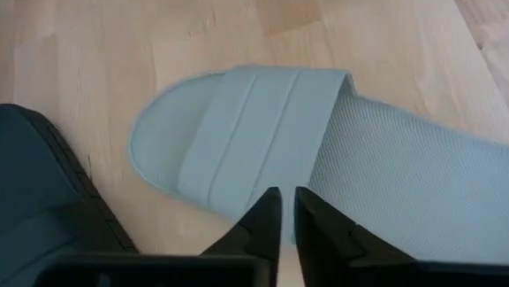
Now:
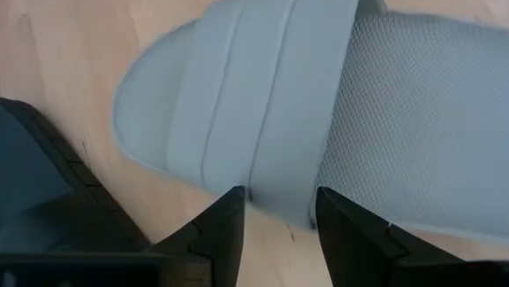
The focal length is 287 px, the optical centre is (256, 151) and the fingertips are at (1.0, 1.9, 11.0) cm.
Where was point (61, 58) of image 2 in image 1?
[81, 79]
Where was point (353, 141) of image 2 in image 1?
[327, 185]
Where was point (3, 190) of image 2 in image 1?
[5, 192]
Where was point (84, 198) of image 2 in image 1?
[89, 207]
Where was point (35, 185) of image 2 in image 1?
[41, 190]
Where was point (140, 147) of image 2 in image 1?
[152, 170]
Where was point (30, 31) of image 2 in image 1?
[55, 50]
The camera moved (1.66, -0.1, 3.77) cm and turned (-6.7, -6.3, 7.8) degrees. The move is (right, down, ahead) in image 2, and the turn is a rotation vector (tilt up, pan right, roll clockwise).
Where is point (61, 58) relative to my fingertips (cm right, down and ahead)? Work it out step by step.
In image 1: (81, 79)
Lens distortion: small
With the camera's turn undone = (81, 79) rotated by (6.7, 6.3, -7.8) degrees = (107, 70)
Shift in x = 107 - 61 = 46 px
Pixels from centre = 107 - 256 = -149 px
Depth = (focal length × move right - pixels from centre × move ahead) / shift = (287 × 1.66 - (-149) × 3.77) / 46 = (476.42 - (-561.73)) / 46 = 1038.15 / 46 = 22.6 cm
Right of the camera ≈ -15.6 cm
Down from the camera ≈ -7.4 cm
From the fingertips = (right, down, depth) - fingertips = (-15.6, -7.4, 22.6) - (1.0, 1.9, 11.0) = (-16.6, -9.3, 11.6) cm
Between the fingers? no
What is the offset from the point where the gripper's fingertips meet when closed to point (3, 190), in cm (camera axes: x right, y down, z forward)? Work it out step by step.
In image 1: (5, 192)
Lens distortion: small
With the camera's turn undone = (5, 192) rotated by (6.7, 6.3, -7.8) degrees = (64, 185)
Shift in x = 64 - 3 = 61 px
Pixels from centre = 64 - 256 = -192 px
Depth = (focal length × move right - pixels from centre × move ahead) / shift = (287 × 1.66 - (-192) × 3.77) / 61 = (476.42 - (-723.84)) / 61 = 1200.26 / 61 = 19.7 cm
Right of the camera ≈ -17.6 cm
Down from the camera ≈ 2.7 cm
From the fingertips = (right, down, depth) - fingertips = (-17.6, 2.7, 19.7) - (1.0, 1.9, 11.0) = (-18.6, 0.8, 8.7) cm
Between the fingers? no
